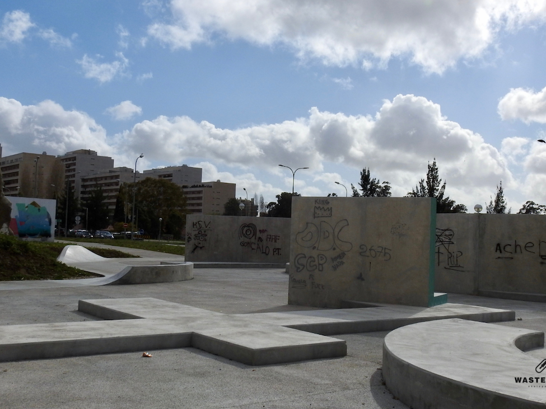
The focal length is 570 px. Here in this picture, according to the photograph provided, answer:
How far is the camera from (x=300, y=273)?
12635 mm

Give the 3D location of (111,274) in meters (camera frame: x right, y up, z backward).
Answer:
(-5.17, -2.27, -18.66)

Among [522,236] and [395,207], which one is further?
[522,236]

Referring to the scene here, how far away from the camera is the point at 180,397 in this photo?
199 inches

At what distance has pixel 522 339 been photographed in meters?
7.25

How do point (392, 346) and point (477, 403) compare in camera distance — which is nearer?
point (477, 403)

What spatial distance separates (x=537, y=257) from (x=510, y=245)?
793 mm

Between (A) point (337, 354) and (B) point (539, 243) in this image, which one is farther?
(B) point (539, 243)

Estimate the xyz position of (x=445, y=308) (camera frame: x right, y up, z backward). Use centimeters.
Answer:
(338, -203, -1097)

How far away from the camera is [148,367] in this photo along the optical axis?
6.12 m

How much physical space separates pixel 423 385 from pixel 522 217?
1262 cm

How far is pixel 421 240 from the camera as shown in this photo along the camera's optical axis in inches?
443

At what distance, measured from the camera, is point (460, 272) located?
16575mm

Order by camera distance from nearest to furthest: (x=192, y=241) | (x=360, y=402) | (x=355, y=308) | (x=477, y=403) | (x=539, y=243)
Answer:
(x=477, y=403) < (x=360, y=402) < (x=355, y=308) < (x=539, y=243) < (x=192, y=241)

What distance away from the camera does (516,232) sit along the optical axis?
15.9 m

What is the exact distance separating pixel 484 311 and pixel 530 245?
6.20 m

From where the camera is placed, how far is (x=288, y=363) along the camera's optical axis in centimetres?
649

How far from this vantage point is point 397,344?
6052mm

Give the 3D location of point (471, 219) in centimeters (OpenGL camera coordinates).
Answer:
(585, -45, -1643)

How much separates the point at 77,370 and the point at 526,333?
223 inches

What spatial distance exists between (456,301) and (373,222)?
4.39 metres

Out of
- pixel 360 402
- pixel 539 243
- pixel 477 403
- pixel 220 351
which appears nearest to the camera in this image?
pixel 477 403

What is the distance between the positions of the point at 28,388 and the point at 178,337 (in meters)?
2.24
